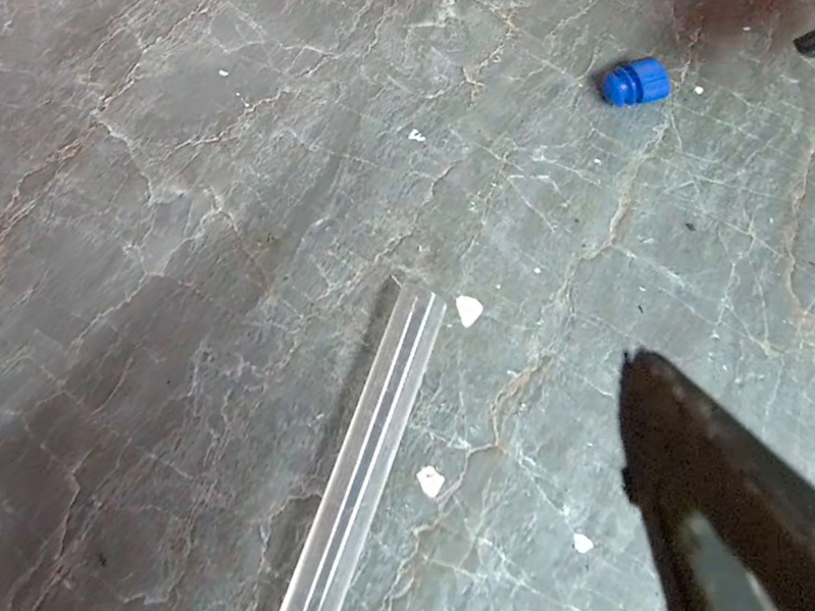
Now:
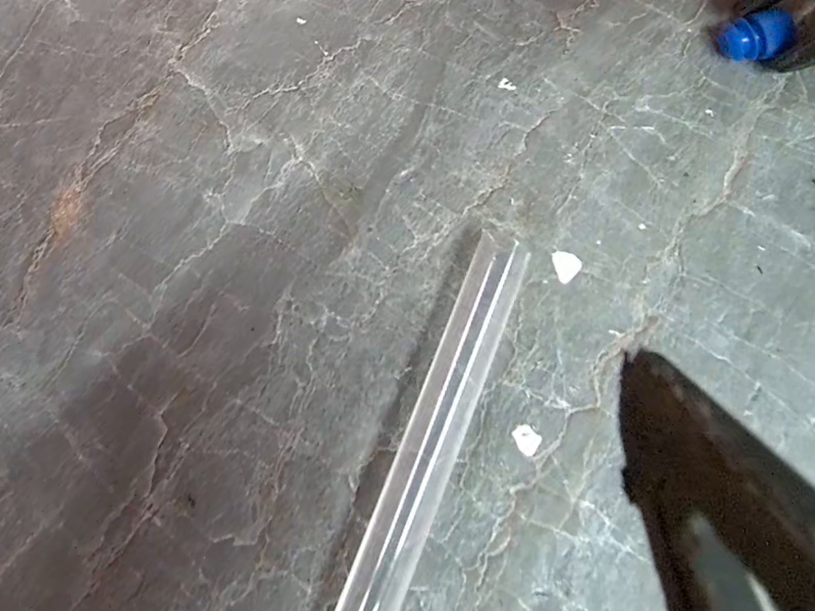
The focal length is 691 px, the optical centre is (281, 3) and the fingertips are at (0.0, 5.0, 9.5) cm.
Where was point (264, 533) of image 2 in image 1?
[175, 590]
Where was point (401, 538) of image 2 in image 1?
[325, 584]
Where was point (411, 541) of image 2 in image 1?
[336, 586]
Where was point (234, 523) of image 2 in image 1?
[145, 581]
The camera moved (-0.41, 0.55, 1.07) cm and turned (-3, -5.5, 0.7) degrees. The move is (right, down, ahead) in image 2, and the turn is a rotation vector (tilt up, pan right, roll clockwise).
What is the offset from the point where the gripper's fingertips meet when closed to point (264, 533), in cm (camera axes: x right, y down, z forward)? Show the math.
Match in image 1: (175, 590)
Lens distortion: small, but non-square pixels can throw off triangulation
Depth by eye ~ 19.3 cm
Right of the camera ~ -0.5 cm
Down from the camera ~ 13.9 cm
From the fingertips = (right, down, depth) - fingertips = (-0.5, 13.9, 19.3) - (0.0, 5.0, 9.5) = (-0.5, 8.9, 9.8) cm
Between the fingers? no
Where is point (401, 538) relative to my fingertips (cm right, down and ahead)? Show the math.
Match in image 1: (325, 584)
Lens distortion: small
With the camera's turn undone = (325, 584) rotated by (3, 5.5, -0.7) degrees = (396, 530)
Parallax in y = 530 - 538 = -8 px, too small to triangulate
Depth by eye ~ 18.9 cm
Right of the camera ~ 3.3 cm
Down from the camera ~ 13.8 cm
From the fingertips = (right, down, depth) - fingertips = (3.3, 13.8, 18.9) - (0.0, 5.0, 9.5) = (3.3, 8.8, 9.4) cm
Between the fingers? no
